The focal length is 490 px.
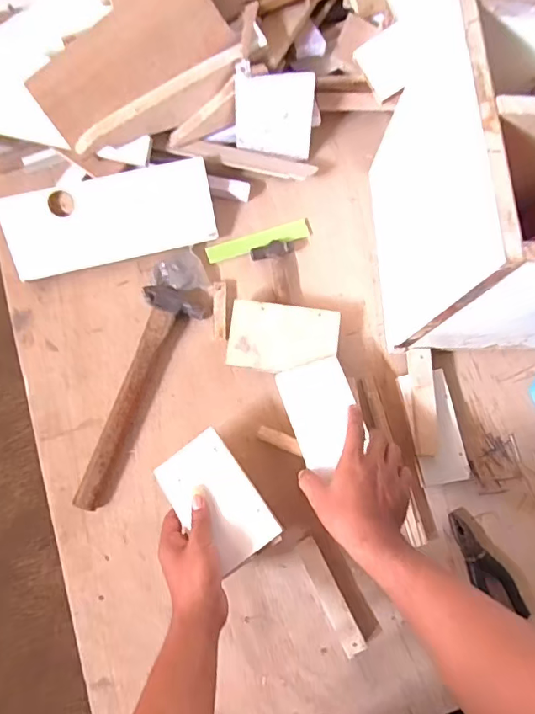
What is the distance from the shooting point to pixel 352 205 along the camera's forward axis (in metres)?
0.73

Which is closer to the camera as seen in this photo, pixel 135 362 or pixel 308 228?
pixel 135 362

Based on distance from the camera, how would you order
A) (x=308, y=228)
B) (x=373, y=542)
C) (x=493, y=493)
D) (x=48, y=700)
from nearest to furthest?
(x=373, y=542), (x=493, y=493), (x=308, y=228), (x=48, y=700)

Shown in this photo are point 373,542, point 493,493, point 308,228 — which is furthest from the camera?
point 308,228

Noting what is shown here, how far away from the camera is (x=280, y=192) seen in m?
0.73

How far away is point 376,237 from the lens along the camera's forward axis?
0.72m

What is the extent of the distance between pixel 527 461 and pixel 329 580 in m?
0.31

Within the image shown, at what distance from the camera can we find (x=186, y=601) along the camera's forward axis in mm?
487

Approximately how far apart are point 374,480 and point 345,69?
2.076 ft

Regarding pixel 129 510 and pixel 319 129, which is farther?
pixel 319 129

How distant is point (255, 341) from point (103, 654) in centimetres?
42.6

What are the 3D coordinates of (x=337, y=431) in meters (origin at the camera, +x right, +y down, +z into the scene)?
(0.087, 0.092, 0.603)

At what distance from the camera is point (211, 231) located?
2.279 feet

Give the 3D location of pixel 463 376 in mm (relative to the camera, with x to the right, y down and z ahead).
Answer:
(275, 28, 682)

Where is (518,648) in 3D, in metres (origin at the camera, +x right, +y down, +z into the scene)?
(0.188, 0.218, 0.363)

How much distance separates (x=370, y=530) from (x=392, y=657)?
22.6 cm

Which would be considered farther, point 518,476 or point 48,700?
point 48,700

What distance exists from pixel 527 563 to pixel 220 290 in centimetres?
54.1

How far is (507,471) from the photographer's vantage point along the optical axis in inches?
25.71

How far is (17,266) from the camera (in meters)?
0.67

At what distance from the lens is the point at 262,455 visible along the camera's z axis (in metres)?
0.64

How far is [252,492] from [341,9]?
2.410 feet

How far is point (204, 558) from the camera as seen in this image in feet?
1.68
